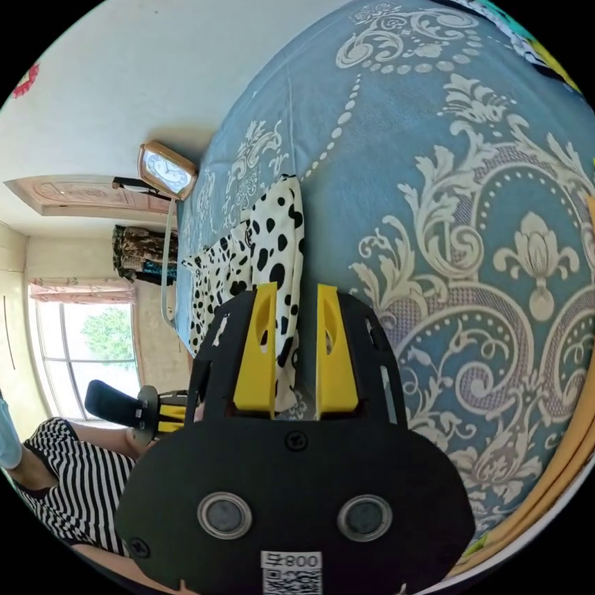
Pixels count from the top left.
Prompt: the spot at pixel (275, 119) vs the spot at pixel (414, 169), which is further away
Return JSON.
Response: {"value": "spot at pixel (275, 119)"}

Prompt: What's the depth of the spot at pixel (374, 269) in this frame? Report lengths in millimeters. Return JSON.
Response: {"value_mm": 150}

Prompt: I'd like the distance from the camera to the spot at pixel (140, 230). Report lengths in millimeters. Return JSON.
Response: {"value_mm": 1822}

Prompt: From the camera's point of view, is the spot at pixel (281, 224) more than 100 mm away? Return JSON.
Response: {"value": true}

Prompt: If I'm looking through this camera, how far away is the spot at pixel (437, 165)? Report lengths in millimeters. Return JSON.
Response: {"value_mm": 99}

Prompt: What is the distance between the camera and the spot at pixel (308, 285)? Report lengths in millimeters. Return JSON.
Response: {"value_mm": 209}

